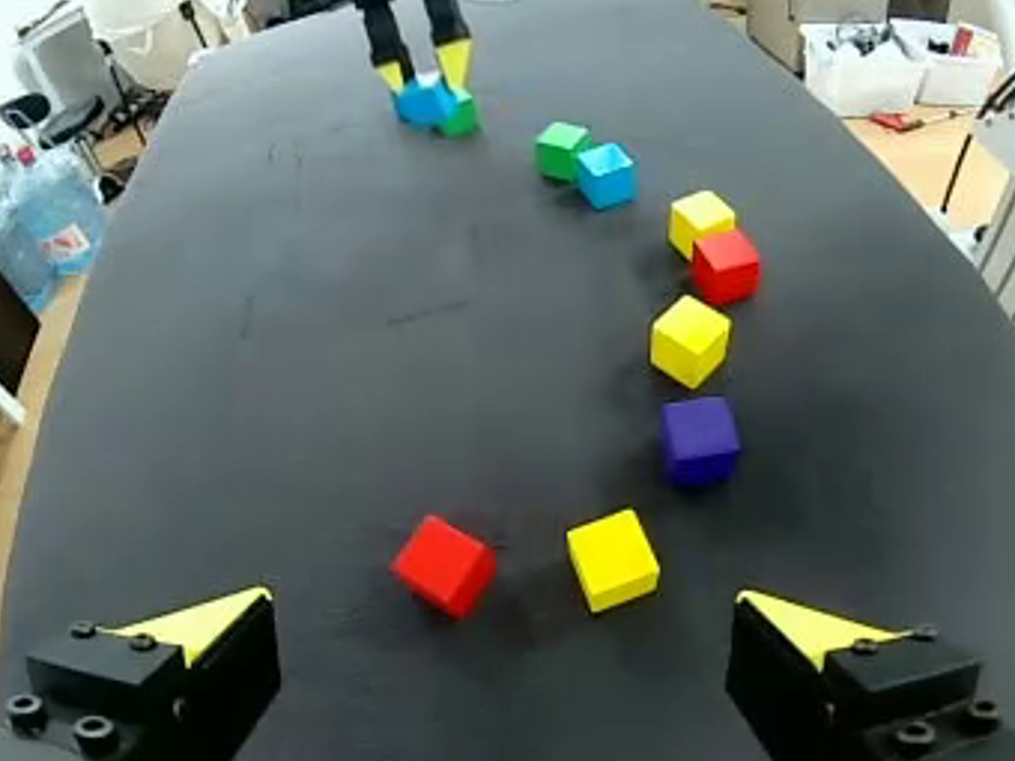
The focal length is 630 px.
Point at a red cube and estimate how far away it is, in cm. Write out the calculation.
Position in the image: (443, 565)
Endpoints: (410, 542), (482, 590)
Span in pixels = √((482 − 410)² + (590 − 542)²) = 87 px
Actual span ≈ 3.7 cm
Distance from the camera = focal length × actual span ÷ span in pixels = 630 × 3.7 ÷ 87 = 26.8 cm
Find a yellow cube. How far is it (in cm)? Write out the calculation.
Position in the image: (613, 559)
Endpoints: (576, 574), (649, 547)
Span in pixels = √((649 − 576)² + (574 − 547)²) = 78 px
Actual span ≈ 3.2 cm
Distance from the camera = focal length × actual span ÷ span in pixels = 630 × 3.2 ÷ 78 = 25.8 cm
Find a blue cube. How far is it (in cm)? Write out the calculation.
Position in the image: (700, 425)
Endpoints: (701, 398), (701, 484)
Span in pixels = 484 − 398 = 86 px
Actual span ≈ 4.0 cm
Distance from the camera = focal length × actual span ÷ span in pixels = 630 × 4.0 ÷ 86 = 29.3 cm
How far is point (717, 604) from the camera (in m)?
0.253
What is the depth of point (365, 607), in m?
0.276
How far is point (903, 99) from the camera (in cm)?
168.6
